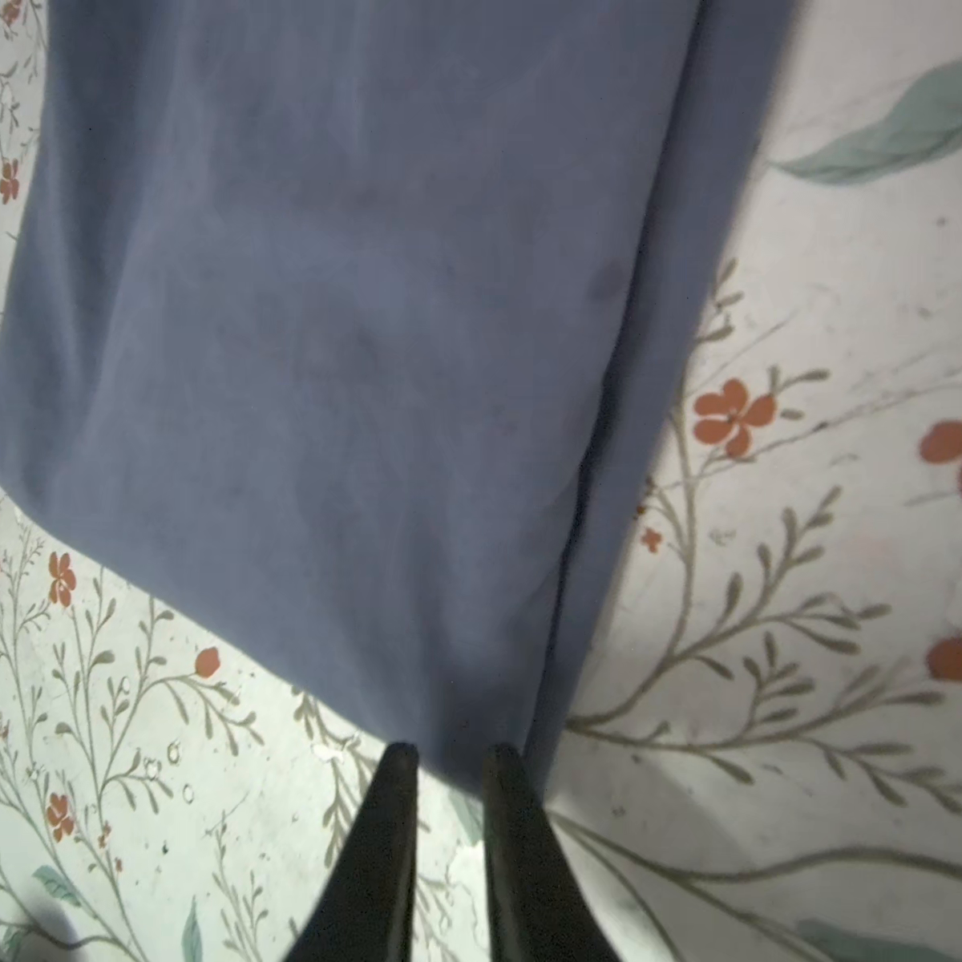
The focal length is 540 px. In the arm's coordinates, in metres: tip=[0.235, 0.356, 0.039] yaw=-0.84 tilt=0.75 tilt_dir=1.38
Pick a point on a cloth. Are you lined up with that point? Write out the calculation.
Cloth: pixel (352, 222)
Going straight down, the gripper lands at: (505, 737)
Error right in the image ≈ -0.020 m
Error up in the image ≈ 0.099 m
Image right, in the arm's axes = (cos(yaw), sin(yaw)) = (cos(-0.84), sin(-0.84)) = (0.667, -0.745)
Image up, in the arm's axes = (-sin(yaw), cos(yaw)) = (0.745, 0.667)
Move = error right · image right + error up · image up = -0.020 · (0.667, -0.745) + 0.099 · (0.745, 0.667) = (0.060, 0.081) m
New position = tip + move = (0.235, 0.356) + (0.060, 0.081) = (0.295, 0.437) m
Length of the move = √(0.060² + 0.081²) = 0.101 m
Lined up (within 0.02 m)? 0.101 ≥ 0.02, so no
